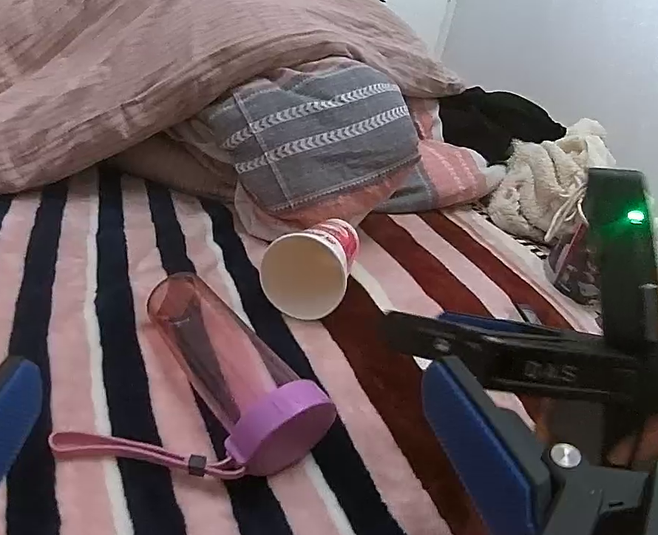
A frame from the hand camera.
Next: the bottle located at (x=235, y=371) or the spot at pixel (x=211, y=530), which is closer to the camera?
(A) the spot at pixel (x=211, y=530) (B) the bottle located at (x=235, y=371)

(A) the spot at pixel (x=211, y=530)

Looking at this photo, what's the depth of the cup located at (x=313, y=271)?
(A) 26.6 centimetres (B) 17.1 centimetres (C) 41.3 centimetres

(C) 41.3 centimetres

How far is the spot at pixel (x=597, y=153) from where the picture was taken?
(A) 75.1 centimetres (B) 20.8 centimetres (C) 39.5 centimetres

(A) 75.1 centimetres

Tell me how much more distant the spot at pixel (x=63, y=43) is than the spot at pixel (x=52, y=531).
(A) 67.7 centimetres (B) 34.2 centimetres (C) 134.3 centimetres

(B) 34.2 centimetres

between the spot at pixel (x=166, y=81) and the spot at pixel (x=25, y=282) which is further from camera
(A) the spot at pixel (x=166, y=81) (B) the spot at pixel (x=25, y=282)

(A) the spot at pixel (x=166, y=81)

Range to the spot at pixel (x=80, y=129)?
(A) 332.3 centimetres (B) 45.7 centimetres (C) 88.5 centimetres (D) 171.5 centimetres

(B) 45.7 centimetres

